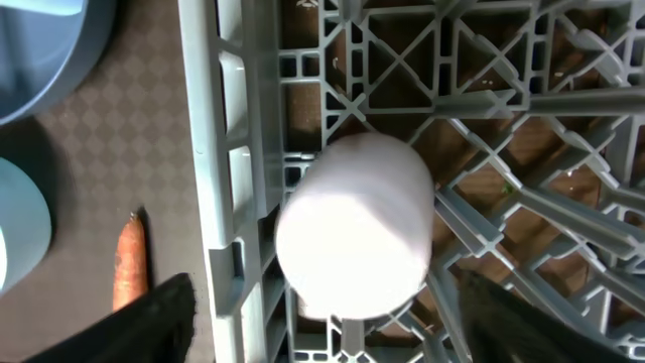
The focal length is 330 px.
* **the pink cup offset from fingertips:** Right: 0.013m, up: 0.010m, forward: 0.023m
